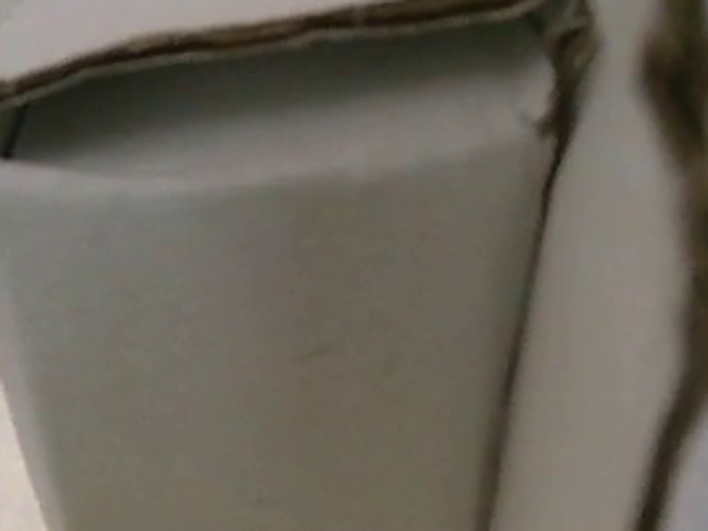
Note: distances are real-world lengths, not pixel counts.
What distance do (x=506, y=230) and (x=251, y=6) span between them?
0.057 feet

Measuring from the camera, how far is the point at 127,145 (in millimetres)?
49

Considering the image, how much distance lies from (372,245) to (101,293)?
0.52 inches

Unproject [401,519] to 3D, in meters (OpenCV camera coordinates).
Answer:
(0.003, 0.014, 0.057)

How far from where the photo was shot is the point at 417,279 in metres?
0.051

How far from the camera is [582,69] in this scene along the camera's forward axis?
51mm

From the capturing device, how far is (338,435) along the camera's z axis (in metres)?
0.054

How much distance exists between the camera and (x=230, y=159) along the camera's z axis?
0.048 metres

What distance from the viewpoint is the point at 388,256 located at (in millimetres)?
50

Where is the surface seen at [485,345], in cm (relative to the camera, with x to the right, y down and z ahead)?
(0.7, 0.4, 5.3)

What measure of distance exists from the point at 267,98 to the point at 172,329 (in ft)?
0.040

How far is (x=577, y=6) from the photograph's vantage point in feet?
0.172

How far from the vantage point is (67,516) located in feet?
0.179

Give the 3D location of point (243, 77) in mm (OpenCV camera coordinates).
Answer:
(-6, -9, 53)

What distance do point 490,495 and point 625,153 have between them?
0.067 ft

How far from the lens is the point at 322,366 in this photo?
52 millimetres
